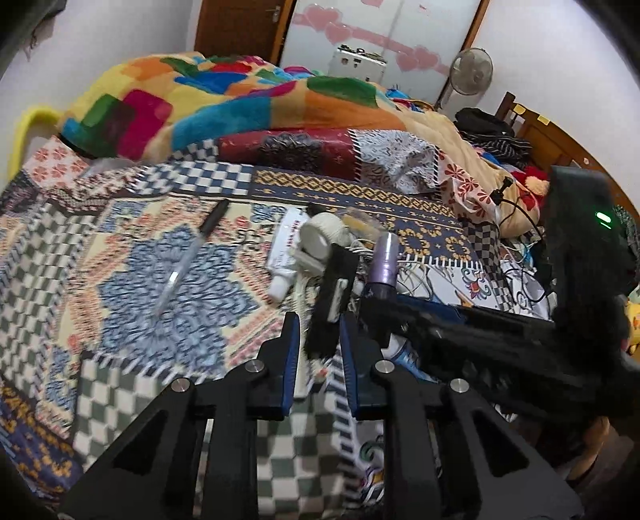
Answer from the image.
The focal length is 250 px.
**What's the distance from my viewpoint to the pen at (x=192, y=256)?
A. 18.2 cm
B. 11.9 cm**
A.

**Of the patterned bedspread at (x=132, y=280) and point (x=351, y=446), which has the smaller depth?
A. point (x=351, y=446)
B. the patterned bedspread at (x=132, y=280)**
A.

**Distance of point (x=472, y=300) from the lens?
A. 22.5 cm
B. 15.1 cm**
A.

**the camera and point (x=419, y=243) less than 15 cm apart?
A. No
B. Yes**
A.

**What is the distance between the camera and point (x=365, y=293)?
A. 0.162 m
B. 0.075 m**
A.

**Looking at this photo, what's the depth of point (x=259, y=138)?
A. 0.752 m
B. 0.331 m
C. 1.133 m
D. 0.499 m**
B.

